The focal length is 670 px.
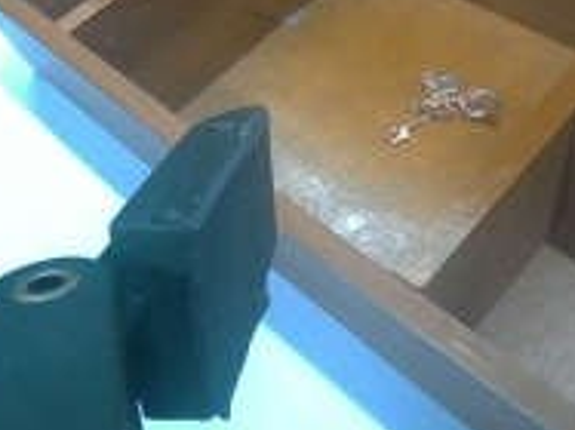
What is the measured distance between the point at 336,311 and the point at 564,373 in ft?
0.189

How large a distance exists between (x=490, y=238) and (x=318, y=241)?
1.42 inches

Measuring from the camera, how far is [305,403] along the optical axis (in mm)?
174

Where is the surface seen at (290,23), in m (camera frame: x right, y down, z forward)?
(0.001, -0.070, 0.243)

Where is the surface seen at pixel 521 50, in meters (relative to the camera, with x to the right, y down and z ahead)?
(0.077, -0.054, 0.209)

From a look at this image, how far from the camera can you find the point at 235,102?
0.229 m

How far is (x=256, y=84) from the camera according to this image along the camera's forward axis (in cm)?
23.1

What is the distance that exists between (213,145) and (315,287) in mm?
79

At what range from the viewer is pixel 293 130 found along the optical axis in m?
0.216

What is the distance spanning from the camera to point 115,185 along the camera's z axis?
229 mm

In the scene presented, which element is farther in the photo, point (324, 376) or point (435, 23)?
point (435, 23)

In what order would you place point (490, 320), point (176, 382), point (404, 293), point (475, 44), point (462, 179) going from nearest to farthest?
point (176, 382)
point (404, 293)
point (490, 320)
point (462, 179)
point (475, 44)

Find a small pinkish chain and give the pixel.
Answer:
[444, 102]

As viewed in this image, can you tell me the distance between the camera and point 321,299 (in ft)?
0.569

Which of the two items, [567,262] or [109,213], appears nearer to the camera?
[567,262]

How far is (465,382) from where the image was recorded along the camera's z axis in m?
0.123

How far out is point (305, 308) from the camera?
187 millimetres
